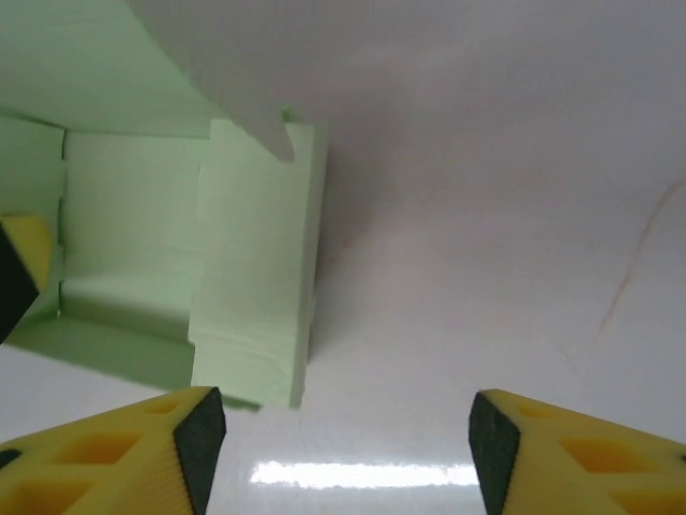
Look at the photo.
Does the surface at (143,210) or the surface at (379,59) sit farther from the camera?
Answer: The surface at (143,210)
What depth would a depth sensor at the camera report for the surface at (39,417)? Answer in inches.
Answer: ~9 in
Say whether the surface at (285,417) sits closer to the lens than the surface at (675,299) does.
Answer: Nope
